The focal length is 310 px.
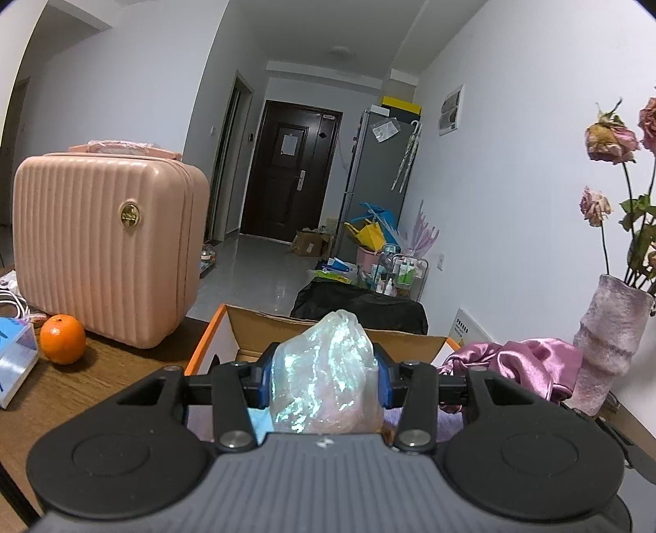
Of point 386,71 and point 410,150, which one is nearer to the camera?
point 410,150

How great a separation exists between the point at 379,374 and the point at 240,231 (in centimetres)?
474.7

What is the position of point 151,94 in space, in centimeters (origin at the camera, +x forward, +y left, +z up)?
(200.1, 152.9, 157.0)

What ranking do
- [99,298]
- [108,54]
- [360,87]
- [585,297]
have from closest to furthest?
[99,298] → [585,297] → [108,54] → [360,87]

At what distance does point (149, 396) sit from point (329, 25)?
3.475m

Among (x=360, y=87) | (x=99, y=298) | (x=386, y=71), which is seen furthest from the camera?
(x=360, y=87)

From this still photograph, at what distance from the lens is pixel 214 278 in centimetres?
269.8

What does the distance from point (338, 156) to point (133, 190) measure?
4.397 metres

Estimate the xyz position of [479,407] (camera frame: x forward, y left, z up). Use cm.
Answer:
(7.0, -4.2, -3.6)

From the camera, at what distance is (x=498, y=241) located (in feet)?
3.729

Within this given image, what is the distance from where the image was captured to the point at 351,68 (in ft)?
11.378

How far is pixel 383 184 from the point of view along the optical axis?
2.743 m

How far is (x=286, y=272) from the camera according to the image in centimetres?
330.2

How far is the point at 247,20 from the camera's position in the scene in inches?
90.90

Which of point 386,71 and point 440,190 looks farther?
point 386,71

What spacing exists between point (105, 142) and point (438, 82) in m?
2.685

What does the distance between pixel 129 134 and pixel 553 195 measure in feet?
9.798

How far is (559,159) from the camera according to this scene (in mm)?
764

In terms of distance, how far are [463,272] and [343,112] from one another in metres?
3.620

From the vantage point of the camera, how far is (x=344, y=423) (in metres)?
0.105

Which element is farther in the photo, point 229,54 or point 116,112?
point 229,54

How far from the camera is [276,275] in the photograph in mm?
3154

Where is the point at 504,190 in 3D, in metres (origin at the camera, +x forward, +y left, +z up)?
(1.126, -0.765, 0.364)
